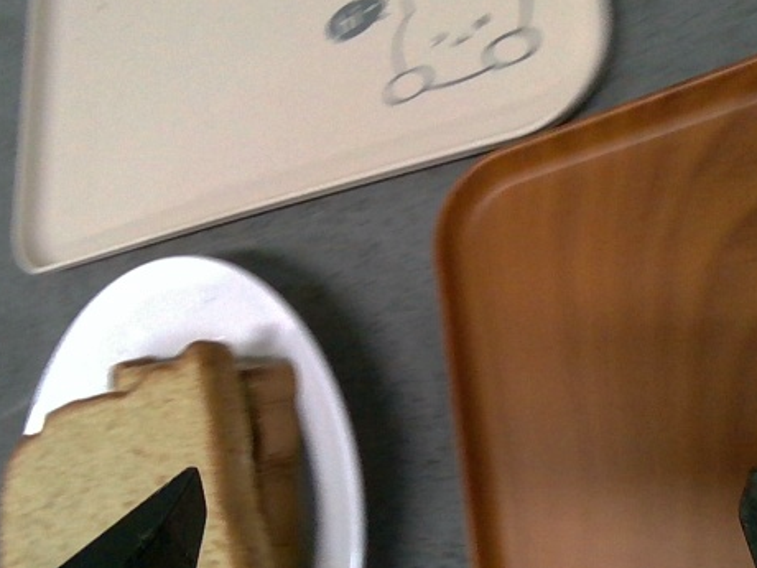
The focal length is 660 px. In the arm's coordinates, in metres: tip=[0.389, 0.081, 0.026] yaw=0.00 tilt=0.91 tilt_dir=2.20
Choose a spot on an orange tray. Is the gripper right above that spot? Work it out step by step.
Orange tray: pixel (687, 275)
Going straight down, the gripper lands at: (676, 470)
Offset right in the image: about 0.007 m
Offset up in the image: about 0.061 m
Image right, in the arm's axes = (cos(yaw), sin(yaw)) = (cos(0.00), sin(0.00)) = (1.000, 0.000)
Image up, in the arm's axes = (-sin(yaw), cos(yaw)) = (0.000, 1.000)
Move = offset right * image right + offset up * image up = 0.007 * (1.000, 0.000) + 0.061 * (0.000, 1.000) = (0.007, 0.061) m
Goal = tip + move = (0.389, 0.081) + (0.007, 0.061) = (0.396, 0.142) m
Distance to move = sqrt(0.007^2 + 0.061^2) = 0.061 m
Lined up (within 0.02 m)? 0.061 >= 0.02, so no
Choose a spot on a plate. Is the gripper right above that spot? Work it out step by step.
Plate: pixel (170, 303)
Going straight down, the gripper lands at: (676, 470)
Offset right in the image: about -0.206 m
Offset up in the image: about 0.070 m
Image right, in the arm's axes = (cos(yaw), sin(yaw)) = (cos(0.00), sin(0.00)) = (1.000, 0.000)
Image up, in the arm's axes = (-sin(yaw), cos(yaw)) = (0.000, 1.000)
Move = offset right * image right + offset up * image up = -0.206 * (1.000, 0.000) + 0.070 * (0.000, 1.000) = (-0.206, 0.070) m
Goal = tip + move = (0.389, 0.081) + (-0.206, 0.070) = (0.183, 0.151) m
Distance to move = sqrt((-0.206)^2 + 0.070^2) = 0.218 m
Lined up (within 0.02 m)? 0.218 >= 0.02, so no
